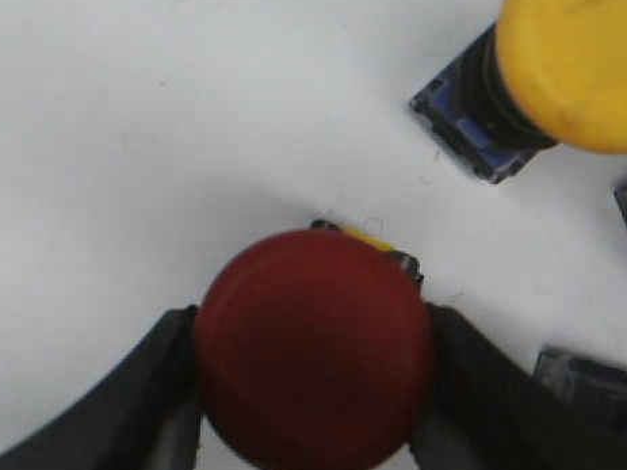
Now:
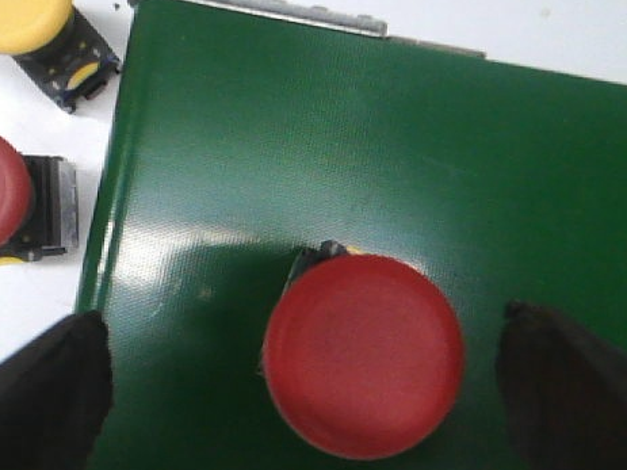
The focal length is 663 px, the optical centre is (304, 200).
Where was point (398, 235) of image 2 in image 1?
out of view
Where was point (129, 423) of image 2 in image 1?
out of view
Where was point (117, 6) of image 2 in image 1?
out of view
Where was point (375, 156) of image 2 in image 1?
out of view
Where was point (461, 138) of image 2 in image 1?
out of view
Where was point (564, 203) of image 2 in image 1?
out of view
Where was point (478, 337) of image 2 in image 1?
out of view
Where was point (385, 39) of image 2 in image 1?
out of view
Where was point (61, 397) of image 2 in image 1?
on the gripper
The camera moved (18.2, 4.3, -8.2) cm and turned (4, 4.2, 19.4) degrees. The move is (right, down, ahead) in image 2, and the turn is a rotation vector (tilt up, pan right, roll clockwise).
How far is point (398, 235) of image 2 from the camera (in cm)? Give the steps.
In image 1: out of view, so can't triangulate
Depth by eye ≈ 20.3 cm
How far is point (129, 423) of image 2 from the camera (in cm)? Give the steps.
In image 1: out of view, so can't triangulate
Depth by eye ≈ 19.2 cm
